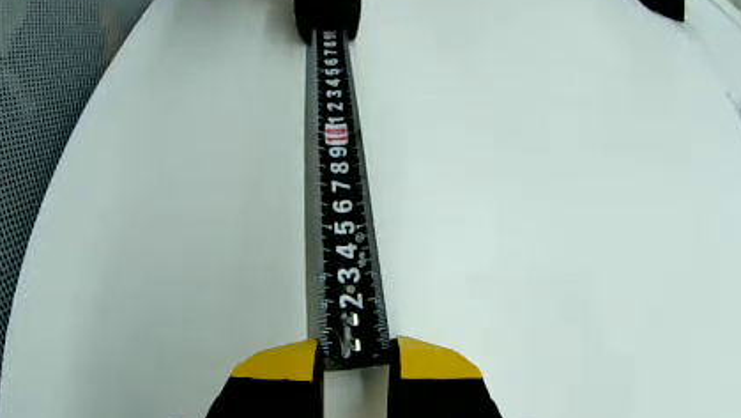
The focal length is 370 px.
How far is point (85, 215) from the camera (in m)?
0.157
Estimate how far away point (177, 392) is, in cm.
11.0
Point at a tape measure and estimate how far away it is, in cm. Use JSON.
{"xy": [349, 314], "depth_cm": 12.2}
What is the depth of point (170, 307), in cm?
13.2
